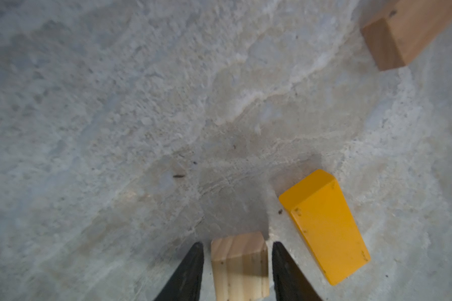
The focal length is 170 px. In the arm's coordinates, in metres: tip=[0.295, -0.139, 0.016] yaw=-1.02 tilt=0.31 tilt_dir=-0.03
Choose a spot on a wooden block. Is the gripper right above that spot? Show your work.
Wooden block: at (239, 253)
Where the gripper would land: (238, 248)
Offset right in the image ≈ -0.002 m
Offset up in the image ≈ 0.007 m (measured parallel to the ground, though from here the point appears below the landing spot)
Image right, in the arm's axes = (cos(yaw), sin(yaw)) = (cos(-1.02), sin(-1.02)) = (0.523, -0.852)
Image up, in the arm's axes = (-sin(yaw), cos(yaw)) = (0.852, 0.523)
Move = offset right * image right + offset up * image up = -0.002 * (0.523, -0.852) + 0.007 * (0.852, 0.523) = (0.005, 0.005) m
New position = tip + move = (0.295, -0.139) + (0.005, 0.005) = (0.300, -0.134) m
Length of the move = sqrt(0.005^2 + 0.005^2) = 0.007 m
Lined up (within 0.02 m)? 0.007 < 0.02, so yes
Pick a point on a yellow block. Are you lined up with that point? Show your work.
Yellow block: at (313, 201)
Where the gripper would land: (238, 248)
Offset right in the image ≈ 0.036 m
Offset up in the image ≈ 0.030 m
Image right, in the arm's axes = (cos(yaw), sin(yaw)) = (cos(-1.02), sin(-1.02)) = (0.523, -0.852)
Image up, in the arm's axes = (-sin(yaw), cos(yaw)) = (0.852, 0.523)
Move = offset right * image right + offset up * image up = 0.036 * (0.523, -0.852) + 0.030 * (0.852, 0.523) = (0.044, -0.015) m
New position = tip + move = (0.295, -0.139) + (0.044, -0.015) = (0.339, -0.154) m
Length of the move = sqrt(0.044^2 + (-0.015)^2) = 0.046 m
Lined up (within 0.02 m)? 0.046 >= 0.02, so no
